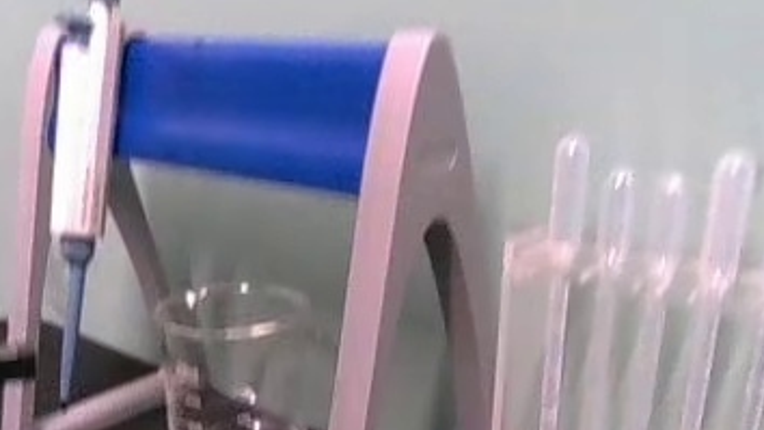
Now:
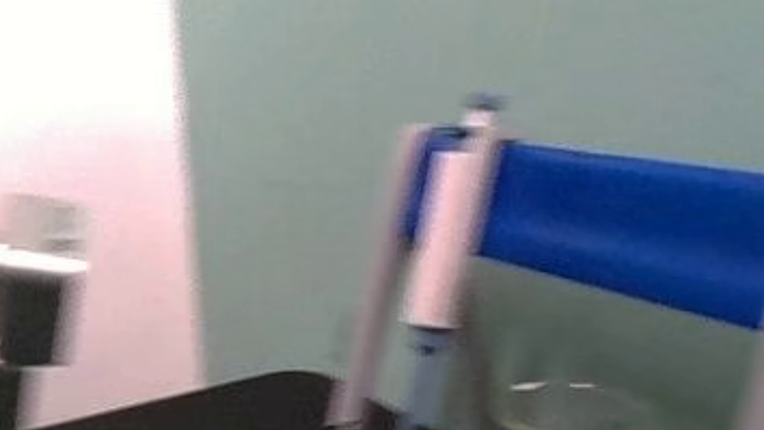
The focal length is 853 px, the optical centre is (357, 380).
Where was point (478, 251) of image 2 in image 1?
[113, 149]
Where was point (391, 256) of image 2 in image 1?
[39, 167]
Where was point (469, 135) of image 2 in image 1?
[93, 27]
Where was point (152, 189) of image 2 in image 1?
out of view
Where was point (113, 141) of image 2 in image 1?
out of view
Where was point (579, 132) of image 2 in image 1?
[229, 32]
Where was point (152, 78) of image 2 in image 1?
out of view
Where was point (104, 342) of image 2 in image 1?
out of view
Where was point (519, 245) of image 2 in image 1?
[155, 141]
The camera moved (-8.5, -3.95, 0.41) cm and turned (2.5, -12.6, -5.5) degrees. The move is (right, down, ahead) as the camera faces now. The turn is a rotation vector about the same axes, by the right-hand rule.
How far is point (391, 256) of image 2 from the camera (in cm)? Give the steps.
Match in image 1: (39, 167)
Lens distortion: small
Without the rotation = (39, 167) rotated by (-2.5, 12.6, 5.5) degrees = (260, 197)
Parallax in x = 260 - 391 = -131 px
Pixels from centre = 260 - 357 = -97 px
Depth = (focal length * move right - pixels from centre * move ahead) / parallax = (853 * (-8.5) - (-97) * 0.41) / (-131) = (-7250.5 - (-39.77)) / (-131) = -7210.73 / (-131) = 55.0 cm
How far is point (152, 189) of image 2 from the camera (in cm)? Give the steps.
Match in image 1: out of view, so can't triangulate
Depth: about 102.5 cm
